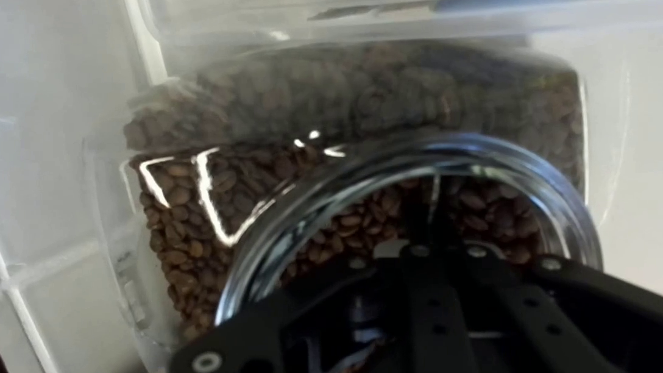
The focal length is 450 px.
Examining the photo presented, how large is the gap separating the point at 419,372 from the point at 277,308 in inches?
1.50

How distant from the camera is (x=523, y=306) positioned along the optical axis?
95 millimetres

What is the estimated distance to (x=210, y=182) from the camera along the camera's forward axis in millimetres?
134

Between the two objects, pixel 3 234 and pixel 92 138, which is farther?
pixel 92 138

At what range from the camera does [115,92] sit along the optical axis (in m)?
0.254

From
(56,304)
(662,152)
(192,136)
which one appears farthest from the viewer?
(56,304)

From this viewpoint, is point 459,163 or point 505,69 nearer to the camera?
point 459,163

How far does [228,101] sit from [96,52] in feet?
0.421

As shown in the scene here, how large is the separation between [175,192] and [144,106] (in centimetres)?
5.6

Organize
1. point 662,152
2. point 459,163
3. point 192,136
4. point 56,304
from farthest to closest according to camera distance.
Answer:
point 56,304, point 662,152, point 192,136, point 459,163

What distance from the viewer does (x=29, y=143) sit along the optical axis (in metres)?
0.225

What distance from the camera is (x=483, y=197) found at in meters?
0.155

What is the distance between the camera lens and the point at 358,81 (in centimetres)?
15.5

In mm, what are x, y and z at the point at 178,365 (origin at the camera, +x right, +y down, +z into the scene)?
(-28, 33, 84)

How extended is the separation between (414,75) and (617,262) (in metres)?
0.177

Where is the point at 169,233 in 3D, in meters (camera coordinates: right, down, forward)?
(-0.052, 0.015, 0.144)

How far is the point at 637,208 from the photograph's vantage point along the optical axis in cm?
22.7

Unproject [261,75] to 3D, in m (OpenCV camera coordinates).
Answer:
(-0.027, -0.043, 0.173)

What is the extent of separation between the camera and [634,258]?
237mm

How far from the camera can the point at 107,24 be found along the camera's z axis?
0.245 metres

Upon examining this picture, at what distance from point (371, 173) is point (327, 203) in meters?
0.014

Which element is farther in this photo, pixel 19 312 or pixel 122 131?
pixel 19 312

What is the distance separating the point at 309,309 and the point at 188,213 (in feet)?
0.190
